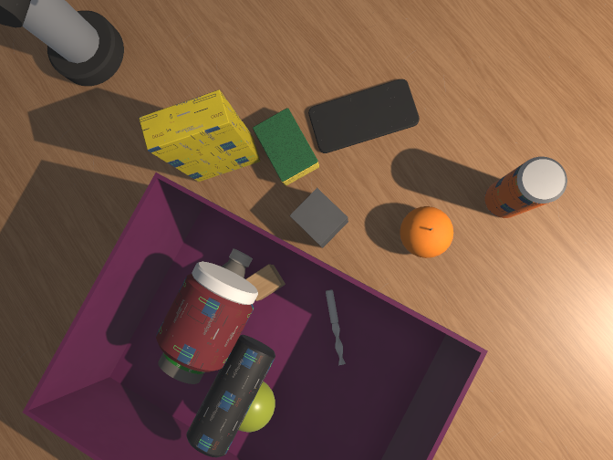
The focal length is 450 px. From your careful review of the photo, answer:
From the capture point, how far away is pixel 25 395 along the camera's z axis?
672 millimetres

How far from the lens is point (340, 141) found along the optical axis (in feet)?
2.141

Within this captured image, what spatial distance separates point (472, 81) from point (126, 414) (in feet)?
2.161

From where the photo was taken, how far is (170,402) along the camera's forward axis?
645 mm

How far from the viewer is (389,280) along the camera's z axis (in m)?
0.633

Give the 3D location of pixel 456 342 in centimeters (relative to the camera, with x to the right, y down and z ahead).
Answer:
(18.3, 13.7, 54.8)

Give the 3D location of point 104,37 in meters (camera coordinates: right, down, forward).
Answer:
(-0.304, -0.289, 0.680)

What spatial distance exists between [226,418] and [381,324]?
24.0 centimetres

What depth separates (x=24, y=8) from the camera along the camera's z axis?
1.735 feet

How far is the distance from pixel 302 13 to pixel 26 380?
0.691 metres

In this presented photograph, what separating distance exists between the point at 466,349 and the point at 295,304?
24.1 centimetres

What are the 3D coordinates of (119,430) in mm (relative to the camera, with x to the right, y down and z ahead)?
(-226, 242, 544)

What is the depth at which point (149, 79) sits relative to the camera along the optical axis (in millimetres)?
703

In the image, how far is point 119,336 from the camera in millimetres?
621

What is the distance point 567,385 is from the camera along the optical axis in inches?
23.44

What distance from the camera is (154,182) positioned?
1.656ft

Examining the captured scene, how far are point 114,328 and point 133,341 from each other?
7.6 centimetres

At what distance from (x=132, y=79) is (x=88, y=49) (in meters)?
0.072
